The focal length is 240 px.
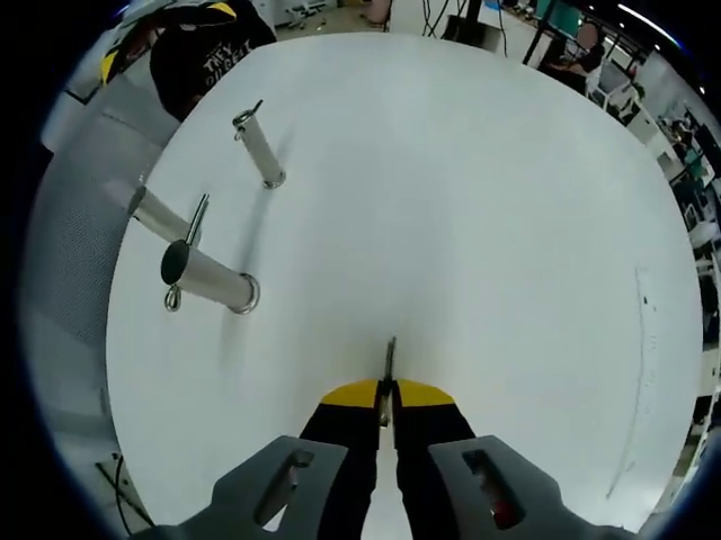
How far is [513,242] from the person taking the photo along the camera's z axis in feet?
0.49

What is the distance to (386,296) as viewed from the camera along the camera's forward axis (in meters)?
0.14

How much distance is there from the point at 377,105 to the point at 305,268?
17.3cm

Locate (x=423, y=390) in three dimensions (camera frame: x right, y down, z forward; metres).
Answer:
(0.021, 0.050, 0.094)

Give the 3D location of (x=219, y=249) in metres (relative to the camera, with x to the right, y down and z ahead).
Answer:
(-0.112, -0.019, 0.146)

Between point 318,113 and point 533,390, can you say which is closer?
point 533,390

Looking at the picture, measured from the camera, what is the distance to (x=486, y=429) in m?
0.11

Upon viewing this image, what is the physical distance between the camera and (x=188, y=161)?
0.17 meters

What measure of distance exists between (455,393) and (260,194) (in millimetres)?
189

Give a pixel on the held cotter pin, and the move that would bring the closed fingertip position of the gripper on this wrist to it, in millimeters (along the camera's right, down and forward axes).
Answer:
[389,358], offset (4, -16, 1)

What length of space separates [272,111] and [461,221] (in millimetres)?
215

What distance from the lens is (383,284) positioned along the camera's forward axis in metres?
0.14

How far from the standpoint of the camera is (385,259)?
14.4cm

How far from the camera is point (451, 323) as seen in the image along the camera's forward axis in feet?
0.44

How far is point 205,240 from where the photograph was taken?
0.15 metres

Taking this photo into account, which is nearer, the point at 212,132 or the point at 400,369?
the point at 400,369

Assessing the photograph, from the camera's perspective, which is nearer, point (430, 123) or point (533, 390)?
point (533, 390)

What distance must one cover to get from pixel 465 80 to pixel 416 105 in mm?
116

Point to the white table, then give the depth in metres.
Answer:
(473, 169), 0.166 metres
